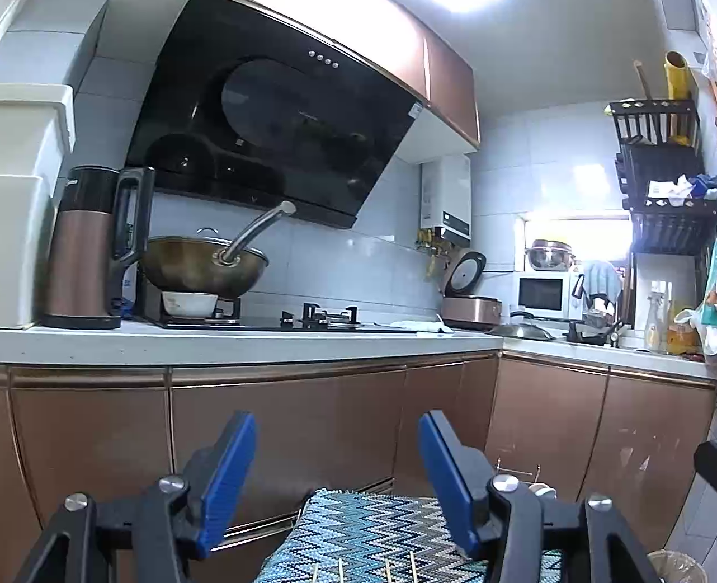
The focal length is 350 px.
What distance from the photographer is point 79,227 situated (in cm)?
39.4

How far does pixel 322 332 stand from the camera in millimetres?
741

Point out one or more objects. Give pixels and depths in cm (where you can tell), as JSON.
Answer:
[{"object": "zigzag cloth", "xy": [361, 531], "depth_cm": 51.0}, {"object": "wire utensil holder", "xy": [518, 473]}]

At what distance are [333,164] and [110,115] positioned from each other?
2.624 feet

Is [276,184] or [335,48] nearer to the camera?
[335,48]

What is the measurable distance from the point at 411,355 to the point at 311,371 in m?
0.302

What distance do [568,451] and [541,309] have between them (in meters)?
0.817

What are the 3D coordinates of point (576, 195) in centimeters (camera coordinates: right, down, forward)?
(119.3, -55.2, 156.0)

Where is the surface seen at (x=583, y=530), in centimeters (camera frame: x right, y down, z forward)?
(6.0, 5.9, 5.8)

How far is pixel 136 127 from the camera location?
712mm

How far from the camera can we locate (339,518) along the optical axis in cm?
55.1

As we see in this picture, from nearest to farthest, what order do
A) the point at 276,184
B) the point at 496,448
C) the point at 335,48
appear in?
the point at 335,48 < the point at 276,184 < the point at 496,448

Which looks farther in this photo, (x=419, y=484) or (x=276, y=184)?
(x=276, y=184)

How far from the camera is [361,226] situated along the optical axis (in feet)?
4.975

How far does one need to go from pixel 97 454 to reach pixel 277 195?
3.172 feet

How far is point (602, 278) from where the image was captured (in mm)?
1249

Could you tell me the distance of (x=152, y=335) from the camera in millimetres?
431

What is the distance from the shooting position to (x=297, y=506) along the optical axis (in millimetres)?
613
